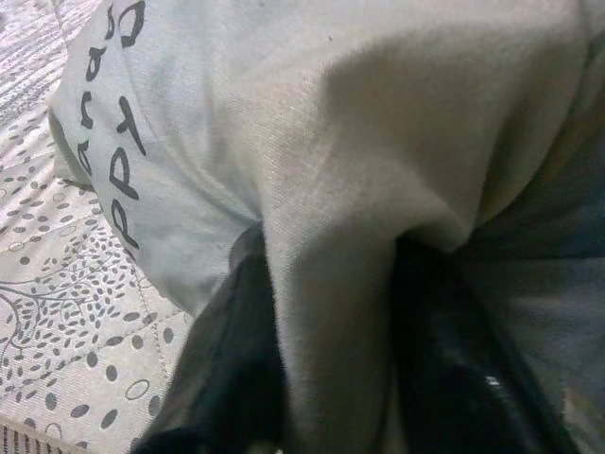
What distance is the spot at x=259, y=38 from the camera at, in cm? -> 7.4 cm
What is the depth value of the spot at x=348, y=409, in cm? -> 6.5 cm
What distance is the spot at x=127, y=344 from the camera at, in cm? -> 19.4 cm
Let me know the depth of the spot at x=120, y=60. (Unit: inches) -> 4.9 in
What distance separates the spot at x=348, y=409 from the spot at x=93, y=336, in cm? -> 18.0 cm
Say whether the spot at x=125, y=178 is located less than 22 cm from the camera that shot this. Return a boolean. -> true
